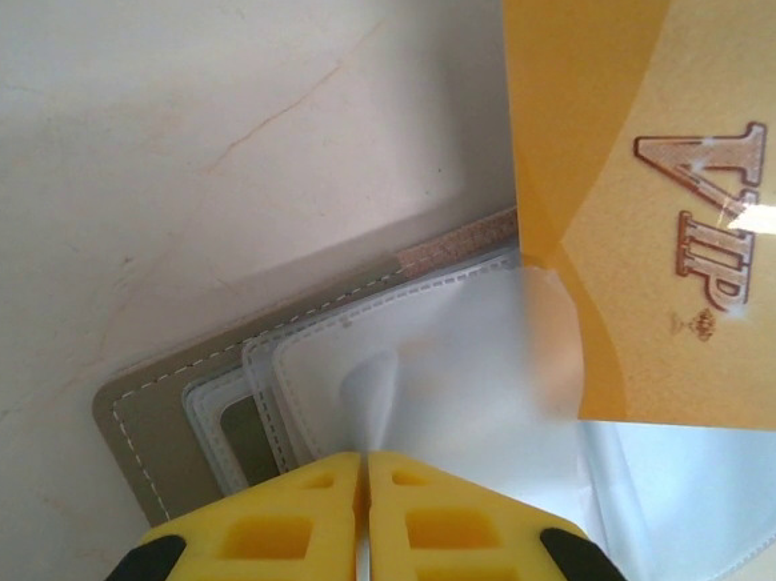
you're the gripper. is the orange-tan credit card located at (x=648, y=191) less than 0.032 m from your fingertips?
Answer: no
